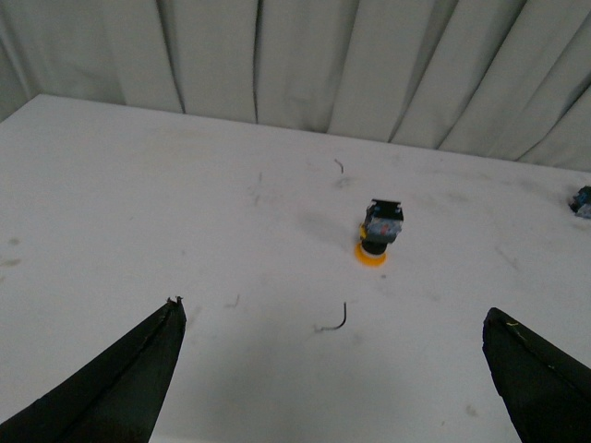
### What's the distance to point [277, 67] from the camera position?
21.0 inches

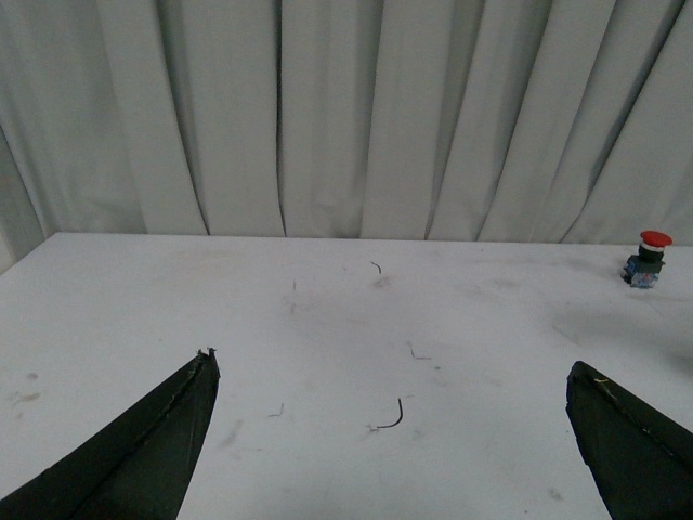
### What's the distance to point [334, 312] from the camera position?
21.2 inches

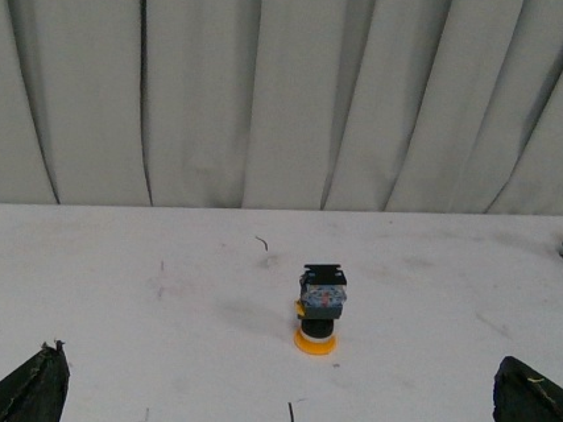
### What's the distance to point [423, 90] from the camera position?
25.1 inches

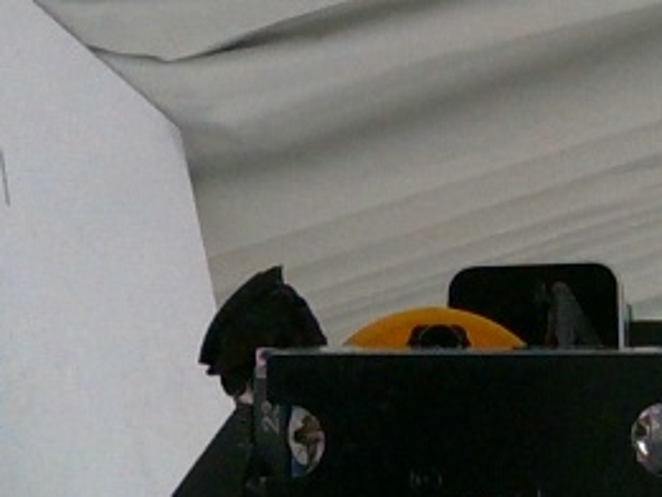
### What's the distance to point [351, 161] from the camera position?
41.3 inches

